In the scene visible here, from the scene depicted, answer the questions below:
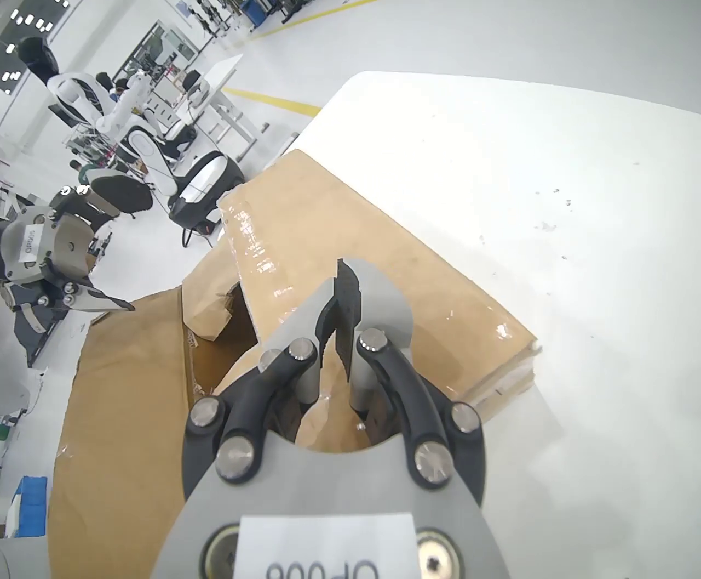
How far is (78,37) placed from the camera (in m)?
4.044

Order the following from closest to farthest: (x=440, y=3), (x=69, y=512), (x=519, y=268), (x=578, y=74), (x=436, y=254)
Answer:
1. (x=436, y=254)
2. (x=69, y=512)
3. (x=519, y=268)
4. (x=578, y=74)
5. (x=440, y=3)

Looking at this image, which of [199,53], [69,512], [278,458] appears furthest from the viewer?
[199,53]

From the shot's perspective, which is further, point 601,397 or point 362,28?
point 362,28

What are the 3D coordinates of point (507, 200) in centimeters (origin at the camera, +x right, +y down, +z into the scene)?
(19.9, -9.8, 30.0)

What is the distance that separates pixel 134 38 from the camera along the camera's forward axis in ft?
14.591

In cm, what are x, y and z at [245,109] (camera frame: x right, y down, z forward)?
(-118.2, -216.1, 319.0)

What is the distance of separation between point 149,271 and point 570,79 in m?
3.468

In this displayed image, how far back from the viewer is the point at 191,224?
2100 millimetres

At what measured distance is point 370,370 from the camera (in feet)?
0.272

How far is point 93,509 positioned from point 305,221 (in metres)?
0.257

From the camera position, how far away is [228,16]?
4.681 meters

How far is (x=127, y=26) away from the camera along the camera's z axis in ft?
14.195

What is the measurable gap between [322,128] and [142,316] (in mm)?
572

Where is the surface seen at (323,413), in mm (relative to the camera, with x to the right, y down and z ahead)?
(-8, 65, 129)

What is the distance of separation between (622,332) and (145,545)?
384mm

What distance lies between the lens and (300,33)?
127.47 inches

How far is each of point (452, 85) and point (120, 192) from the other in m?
0.512

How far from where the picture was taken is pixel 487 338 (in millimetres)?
114

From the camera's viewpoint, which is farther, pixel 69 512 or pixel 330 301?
pixel 69 512

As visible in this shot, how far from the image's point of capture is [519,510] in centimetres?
19.6

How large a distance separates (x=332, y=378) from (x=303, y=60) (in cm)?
362.8

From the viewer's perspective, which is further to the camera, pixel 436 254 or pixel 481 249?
pixel 481 249
